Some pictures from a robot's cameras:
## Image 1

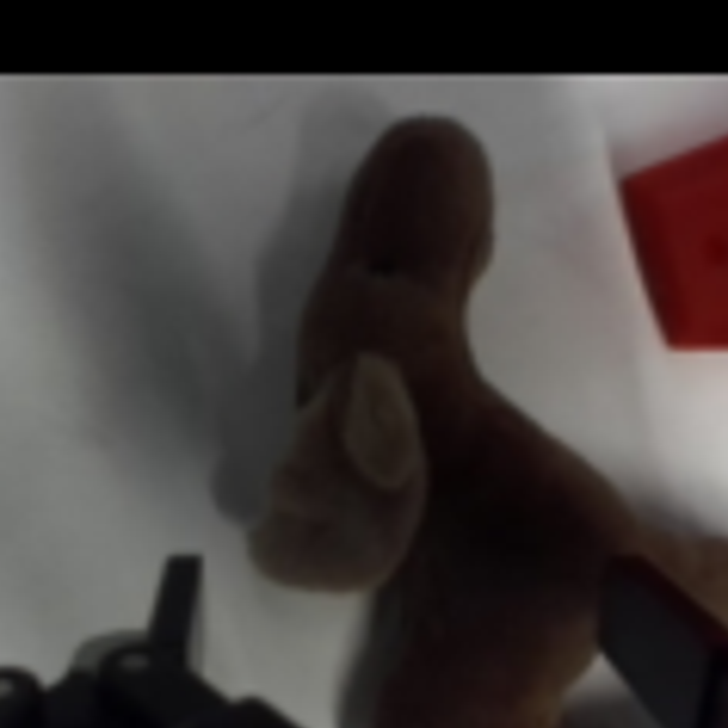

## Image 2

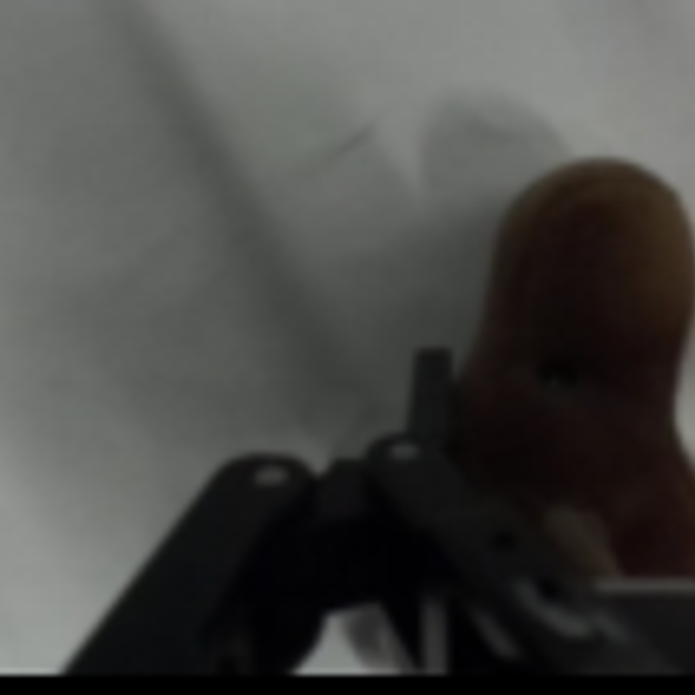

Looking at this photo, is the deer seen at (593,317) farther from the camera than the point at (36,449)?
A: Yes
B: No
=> B
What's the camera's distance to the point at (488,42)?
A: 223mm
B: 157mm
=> B
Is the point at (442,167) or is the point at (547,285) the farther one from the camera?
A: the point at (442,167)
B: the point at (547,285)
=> A
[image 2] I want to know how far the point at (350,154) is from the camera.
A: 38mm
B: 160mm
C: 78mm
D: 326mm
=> B
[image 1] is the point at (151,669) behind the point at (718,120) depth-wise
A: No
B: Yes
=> A
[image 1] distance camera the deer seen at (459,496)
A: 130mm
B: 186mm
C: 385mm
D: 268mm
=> B
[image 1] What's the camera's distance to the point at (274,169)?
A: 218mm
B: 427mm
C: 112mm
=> A
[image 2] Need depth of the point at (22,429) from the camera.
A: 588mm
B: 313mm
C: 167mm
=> C
